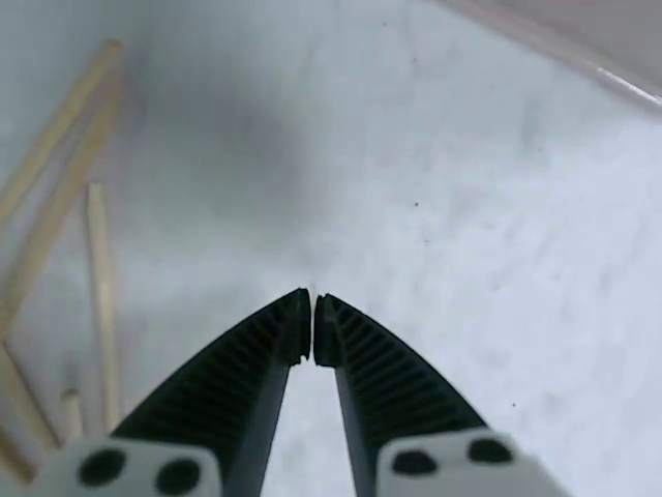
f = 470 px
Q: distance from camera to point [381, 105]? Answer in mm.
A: 148 mm
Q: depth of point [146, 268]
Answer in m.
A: 0.157 m
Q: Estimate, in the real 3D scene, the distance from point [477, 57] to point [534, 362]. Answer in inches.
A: 4.0 in
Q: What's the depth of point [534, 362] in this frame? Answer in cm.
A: 16.0 cm
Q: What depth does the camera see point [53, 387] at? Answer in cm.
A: 16.3 cm
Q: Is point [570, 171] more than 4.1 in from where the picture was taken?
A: yes
